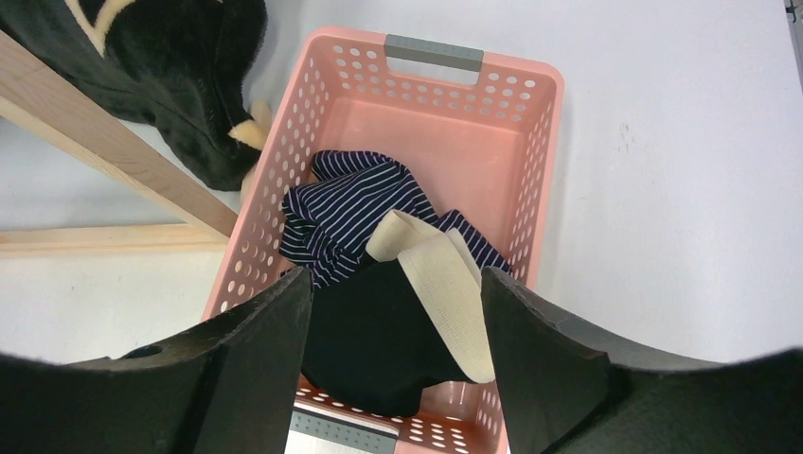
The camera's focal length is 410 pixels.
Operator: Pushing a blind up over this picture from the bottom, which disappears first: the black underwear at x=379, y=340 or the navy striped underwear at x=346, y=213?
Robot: the black underwear
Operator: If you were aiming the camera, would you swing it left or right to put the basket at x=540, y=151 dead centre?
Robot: right
